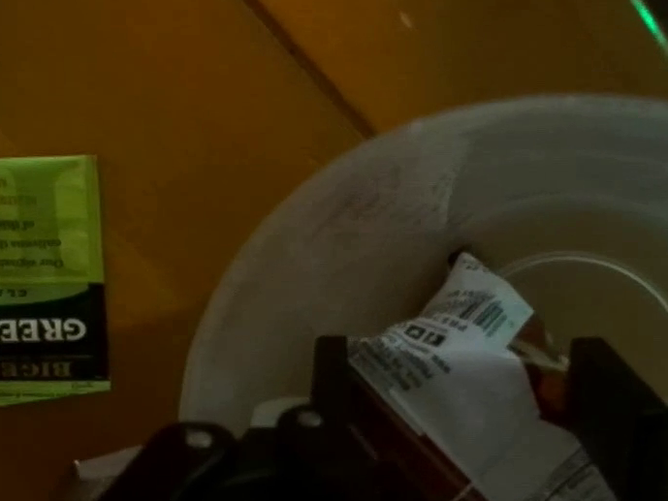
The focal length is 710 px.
In this image, the depth of the spot at (x=588, y=360) is roughly 156 mm.
In this image, the depth of the spot at (x=429, y=51) is roughly 206 mm.
In this image, the depth of the spot at (x=47, y=147) is roughly 199 mm.
In this image, the depth of the spot at (x=213, y=5) is roughly 195 mm.
In this image, the depth of the spot at (x=564, y=30) is roughly 210 mm.
In this image, the depth of the spot at (x=92, y=162) is roughly 201 mm.
The spot at (x=588, y=360) lies at a distance from the spot at (x=47, y=147) of about 152 mm.
Seen from the camera, the spot at (x=323, y=168) lies at a depth of 210 mm.
